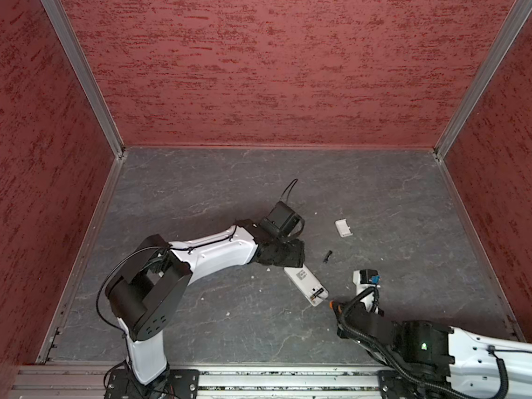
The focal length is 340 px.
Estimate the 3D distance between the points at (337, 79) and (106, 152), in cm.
83.6
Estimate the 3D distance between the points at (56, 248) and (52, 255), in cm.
2.9
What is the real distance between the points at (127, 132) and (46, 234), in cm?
48.1
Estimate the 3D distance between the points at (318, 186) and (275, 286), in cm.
38.1
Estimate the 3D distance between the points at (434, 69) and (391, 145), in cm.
32.5
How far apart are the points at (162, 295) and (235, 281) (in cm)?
46.6
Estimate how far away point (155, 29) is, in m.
0.93
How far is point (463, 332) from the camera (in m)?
0.55
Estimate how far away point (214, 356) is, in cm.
79.8
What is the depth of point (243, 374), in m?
0.79
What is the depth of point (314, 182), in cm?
114.7
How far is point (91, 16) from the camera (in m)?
0.91
